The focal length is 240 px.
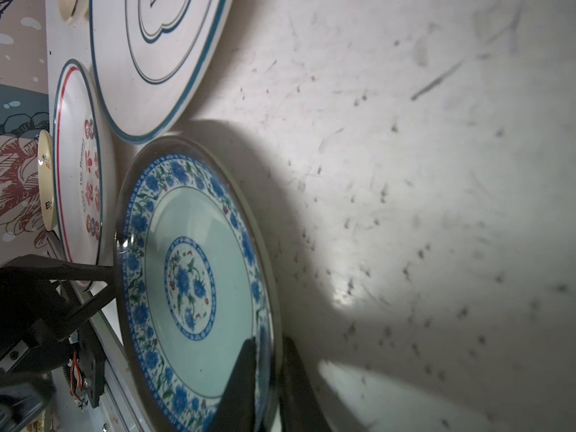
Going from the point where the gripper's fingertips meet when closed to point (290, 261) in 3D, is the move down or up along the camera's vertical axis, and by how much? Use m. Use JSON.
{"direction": "up", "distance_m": 0.034}

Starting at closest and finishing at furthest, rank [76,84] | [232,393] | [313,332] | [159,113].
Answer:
[232,393] < [313,332] < [159,113] < [76,84]

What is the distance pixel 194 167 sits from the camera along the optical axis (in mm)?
108

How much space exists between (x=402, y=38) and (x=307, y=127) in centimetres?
3.3

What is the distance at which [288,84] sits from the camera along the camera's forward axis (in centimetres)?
8.6

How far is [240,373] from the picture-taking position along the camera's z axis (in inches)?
2.89

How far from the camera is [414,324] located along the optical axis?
69 millimetres

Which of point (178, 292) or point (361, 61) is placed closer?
point (361, 61)

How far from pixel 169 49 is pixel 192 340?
0.488ft

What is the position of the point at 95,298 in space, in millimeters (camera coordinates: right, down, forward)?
(-146, 59, 172)

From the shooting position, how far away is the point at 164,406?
137mm

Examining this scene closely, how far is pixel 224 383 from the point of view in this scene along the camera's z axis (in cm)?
11.6

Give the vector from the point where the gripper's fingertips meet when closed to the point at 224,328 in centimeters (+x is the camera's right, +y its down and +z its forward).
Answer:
(-2.3, 0.0, 1.9)

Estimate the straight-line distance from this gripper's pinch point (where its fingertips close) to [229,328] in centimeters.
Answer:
2.6

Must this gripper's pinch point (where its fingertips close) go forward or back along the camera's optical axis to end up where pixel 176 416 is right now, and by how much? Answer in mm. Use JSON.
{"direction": "forward", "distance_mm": 36}

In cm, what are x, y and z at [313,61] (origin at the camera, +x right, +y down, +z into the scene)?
(0.8, -4.7, 8.0)

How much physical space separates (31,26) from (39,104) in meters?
0.130

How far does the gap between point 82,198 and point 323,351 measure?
0.317m

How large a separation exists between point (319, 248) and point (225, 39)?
9.2 cm

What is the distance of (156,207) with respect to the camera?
0.143 m

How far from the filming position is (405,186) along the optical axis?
6.7 centimetres

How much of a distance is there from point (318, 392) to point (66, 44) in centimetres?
45.9

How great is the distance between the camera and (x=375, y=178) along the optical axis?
0.072 meters

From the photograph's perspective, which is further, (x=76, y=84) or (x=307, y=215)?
(x=76, y=84)

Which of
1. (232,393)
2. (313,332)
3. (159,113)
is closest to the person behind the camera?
(232,393)

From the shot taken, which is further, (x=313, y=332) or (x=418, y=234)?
(x=313, y=332)

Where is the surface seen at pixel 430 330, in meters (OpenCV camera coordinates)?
(0.037, 0.028, 0.067)
